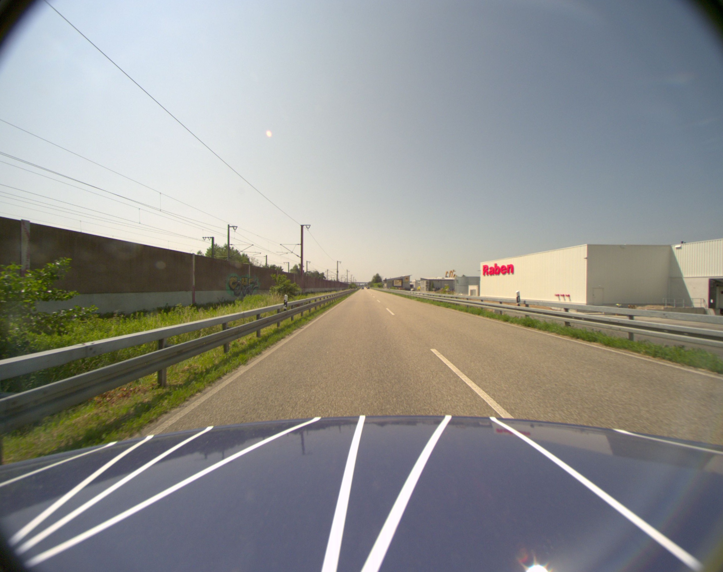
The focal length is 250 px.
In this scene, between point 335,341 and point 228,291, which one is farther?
point 228,291

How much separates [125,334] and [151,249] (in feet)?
24.4

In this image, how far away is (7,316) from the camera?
429cm

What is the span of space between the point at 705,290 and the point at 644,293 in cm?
467

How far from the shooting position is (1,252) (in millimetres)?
7125

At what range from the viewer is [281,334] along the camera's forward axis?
8.77m

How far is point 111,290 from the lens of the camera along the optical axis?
404 inches

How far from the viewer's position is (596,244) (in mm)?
31600

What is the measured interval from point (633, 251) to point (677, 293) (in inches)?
282

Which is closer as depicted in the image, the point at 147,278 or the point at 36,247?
the point at 36,247

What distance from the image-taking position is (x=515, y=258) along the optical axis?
45.0 metres

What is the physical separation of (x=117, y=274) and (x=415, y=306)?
17.7 m

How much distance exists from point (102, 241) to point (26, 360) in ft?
23.4

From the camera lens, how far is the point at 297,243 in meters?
42.5

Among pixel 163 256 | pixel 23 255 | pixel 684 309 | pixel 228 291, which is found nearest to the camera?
pixel 23 255

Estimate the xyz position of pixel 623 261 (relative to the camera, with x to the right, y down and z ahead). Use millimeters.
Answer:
(32764, -3401, 31903)

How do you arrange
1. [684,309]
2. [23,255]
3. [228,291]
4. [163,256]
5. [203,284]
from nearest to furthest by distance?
1. [23,255]
2. [163,256]
3. [203,284]
4. [228,291]
5. [684,309]

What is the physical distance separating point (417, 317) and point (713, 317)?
39.6 m

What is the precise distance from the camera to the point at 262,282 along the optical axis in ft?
83.9

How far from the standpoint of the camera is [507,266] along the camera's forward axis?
4707cm

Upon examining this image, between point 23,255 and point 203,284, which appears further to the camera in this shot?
point 203,284

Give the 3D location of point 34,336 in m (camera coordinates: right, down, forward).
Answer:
(-6.84, 0.98, 5.29)

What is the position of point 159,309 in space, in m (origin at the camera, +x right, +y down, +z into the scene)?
(-10.11, 1.02, 12.60)
